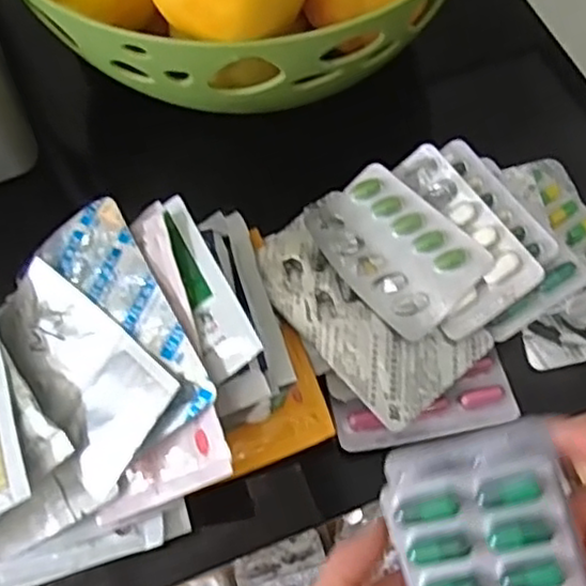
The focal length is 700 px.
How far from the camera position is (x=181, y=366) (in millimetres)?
281

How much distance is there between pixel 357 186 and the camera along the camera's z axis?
339 millimetres

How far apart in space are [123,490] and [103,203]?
123 millimetres

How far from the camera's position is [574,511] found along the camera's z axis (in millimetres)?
234

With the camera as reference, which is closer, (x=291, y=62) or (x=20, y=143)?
(x=291, y=62)

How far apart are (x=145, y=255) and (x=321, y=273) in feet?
0.27

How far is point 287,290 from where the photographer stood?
0.33 metres

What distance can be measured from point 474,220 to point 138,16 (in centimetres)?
18.5

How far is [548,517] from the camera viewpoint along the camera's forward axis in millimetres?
221

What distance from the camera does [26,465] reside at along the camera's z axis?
272 millimetres

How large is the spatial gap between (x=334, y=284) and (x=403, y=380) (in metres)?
0.06

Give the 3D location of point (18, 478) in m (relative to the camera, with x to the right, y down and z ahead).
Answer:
(-0.103, 0.070, 0.270)

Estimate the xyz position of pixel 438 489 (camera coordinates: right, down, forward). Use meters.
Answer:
(0.048, 0.064, 0.227)

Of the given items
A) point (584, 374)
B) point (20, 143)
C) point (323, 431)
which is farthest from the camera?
point (584, 374)

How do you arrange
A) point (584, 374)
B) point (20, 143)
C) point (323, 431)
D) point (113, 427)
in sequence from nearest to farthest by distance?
point (113, 427) < point (323, 431) < point (20, 143) < point (584, 374)

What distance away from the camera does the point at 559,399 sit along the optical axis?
702mm

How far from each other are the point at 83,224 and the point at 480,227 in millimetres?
179

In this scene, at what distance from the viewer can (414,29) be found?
339 millimetres

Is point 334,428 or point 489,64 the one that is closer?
point 334,428

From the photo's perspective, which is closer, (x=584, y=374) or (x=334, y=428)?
(x=334, y=428)

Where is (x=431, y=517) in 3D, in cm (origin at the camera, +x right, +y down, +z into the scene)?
(4.4, 7.1, 22.2)

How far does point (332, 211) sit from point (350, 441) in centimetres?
10.9

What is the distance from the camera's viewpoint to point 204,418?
276 mm
